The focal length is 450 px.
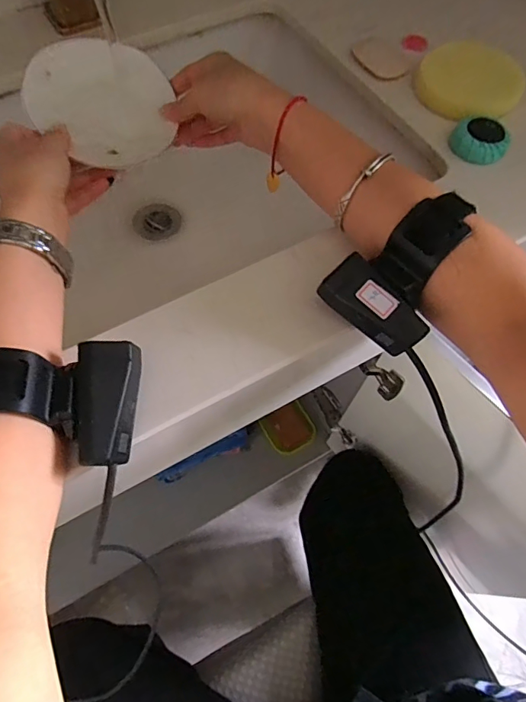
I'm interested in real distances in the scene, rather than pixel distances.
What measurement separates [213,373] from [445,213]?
6.83 inches

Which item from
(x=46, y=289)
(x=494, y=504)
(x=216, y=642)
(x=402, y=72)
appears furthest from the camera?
(x=216, y=642)

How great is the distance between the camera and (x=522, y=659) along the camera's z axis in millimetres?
926

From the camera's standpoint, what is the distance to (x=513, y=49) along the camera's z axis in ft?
1.551

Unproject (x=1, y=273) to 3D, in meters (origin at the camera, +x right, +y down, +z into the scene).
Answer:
(-0.152, -0.045, 0.256)

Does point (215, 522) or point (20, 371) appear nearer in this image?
point (20, 371)

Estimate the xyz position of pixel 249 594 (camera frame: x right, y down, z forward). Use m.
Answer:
(-0.031, 0.552, 0.989)

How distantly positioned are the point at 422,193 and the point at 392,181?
0.021 metres

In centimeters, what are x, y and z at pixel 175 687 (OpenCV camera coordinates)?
(-10.5, 40.5, 52.1)

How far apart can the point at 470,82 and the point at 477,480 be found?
0.393 meters

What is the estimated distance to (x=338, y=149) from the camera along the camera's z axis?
30.8 cm

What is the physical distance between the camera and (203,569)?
1.000m

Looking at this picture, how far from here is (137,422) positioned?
26.9 centimetres

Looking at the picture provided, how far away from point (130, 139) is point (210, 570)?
0.920m

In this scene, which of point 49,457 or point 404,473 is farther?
point 404,473

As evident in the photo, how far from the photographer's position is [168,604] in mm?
945

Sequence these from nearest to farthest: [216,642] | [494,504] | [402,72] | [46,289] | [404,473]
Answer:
[46,289] → [402,72] → [494,504] → [404,473] → [216,642]

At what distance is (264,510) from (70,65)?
0.931m

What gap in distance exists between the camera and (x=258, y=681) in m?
0.520

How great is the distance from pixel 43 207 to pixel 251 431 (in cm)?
58.7

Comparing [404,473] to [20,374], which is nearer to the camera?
[20,374]

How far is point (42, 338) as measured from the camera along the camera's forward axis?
0.854 ft

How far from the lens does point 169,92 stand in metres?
0.406
